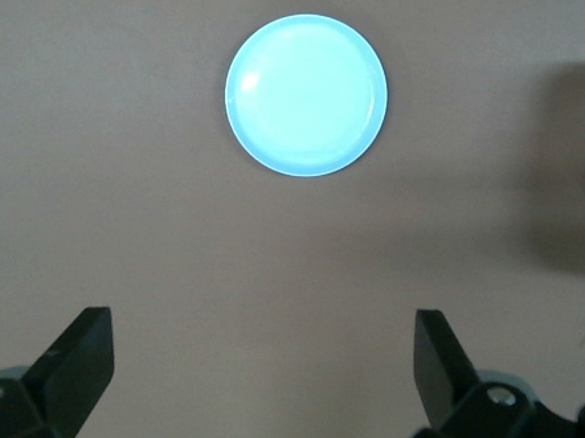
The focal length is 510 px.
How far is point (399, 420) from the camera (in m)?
0.633
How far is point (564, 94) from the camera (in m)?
0.609
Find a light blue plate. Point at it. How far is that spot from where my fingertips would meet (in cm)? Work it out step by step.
Where the fingertips would meet: at (263, 338), depth ≈ 16.4 cm
Light blue plate: at (307, 91), depth ≈ 60.2 cm
Ahead = object depth - fingertip depth = 60.2 - 16.4 = 43.8 cm
Right of the fingertips ≈ 2.5 cm
Down from the fingertips ≈ -12.4 cm
Straight-line distance = sqrt(ahead^2 + right^2 + down^2) = sqrt(43.8^2 + 2.5^2 + (-12.4)^2) = 45.6 cm
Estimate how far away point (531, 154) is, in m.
0.614
